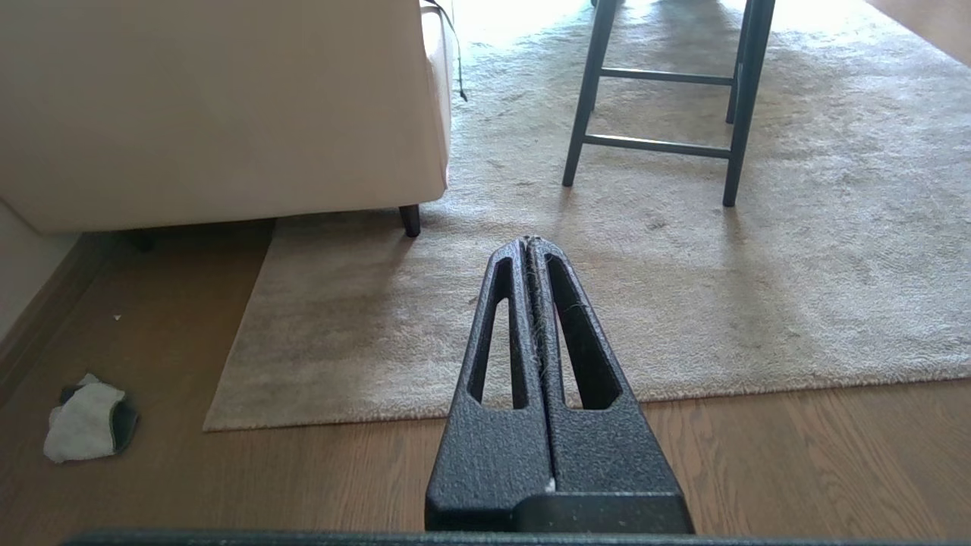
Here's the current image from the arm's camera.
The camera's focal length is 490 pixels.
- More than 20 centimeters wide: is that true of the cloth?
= No.
